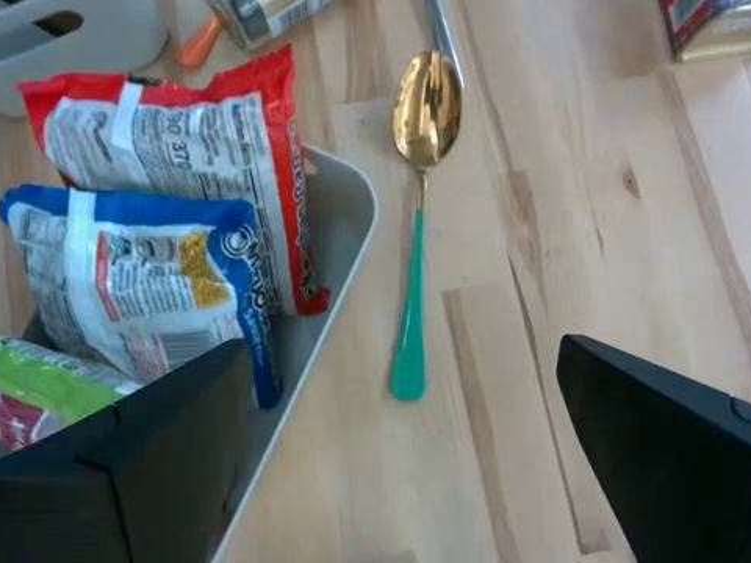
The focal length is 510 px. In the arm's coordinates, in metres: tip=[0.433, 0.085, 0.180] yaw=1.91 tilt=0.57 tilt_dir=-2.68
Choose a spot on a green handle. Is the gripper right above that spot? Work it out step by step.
Green handle: at (409, 357)
Spot straight below the gripper: (414, 379)
Gap right in the picture ≈ -0.003 m
Gap up in the picture ≈ 0.012 m
Picture right, in the arm's axes = (cos(yaw), sin(yaw)) = (cos(1.91), sin(1.91)) = (-0.333, 0.943)
Picture up, in the arm's axes = (-sin(yaw), cos(yaw)) = (-0.943, -0.333)
Move = gap right × picture right + gap up × picture up = -0.003 × (-0.333, 0.943) + 0.012 × (-0.943, -0.333) = (-0.010, -0.007) m
Goal = tip + move = (0.433, 0.085) + (-0.010, -0.007) = (0.423, 0.078) m
Distance to move = √((-0.010)² + (-0.007)²) = 0.012 m
Lined up (within 0.02 m)? 0.012 < 0.02, so yes
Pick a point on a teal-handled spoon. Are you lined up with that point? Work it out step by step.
Teal-handled spoon: at (429, 93)
Spot straight below the gripper: (414, 379)
Gap right in the picture ≈ 0.010 m
Gap up in the picture ≈ 0.159 m
Picture right, in the arm's axes = (cos(yaw), sin(yaw)) = (cos(1.91), sin(1.91)) = (-0.333, 0.943)
Picture up, in the arm's axes = (-sin(yaw), cos(yaw)) = (-0.943, -0.333)
Move = gap right × picture right + gap up × picture up = 0.010 × (-0.333, 0.943) + 0.159 × (-0.943, -0.333) = (-0.153, -0.044) m
Goal = tip + move = (0.433, 0.085) + (-0.153, -0.044) = (0.280, 0.041) m
Distance to move = √((-0.153)² + (-0.044)²) = 0.159 m
Lined up (within 0.02 m)? 0.159 ≥ 0.02, so no
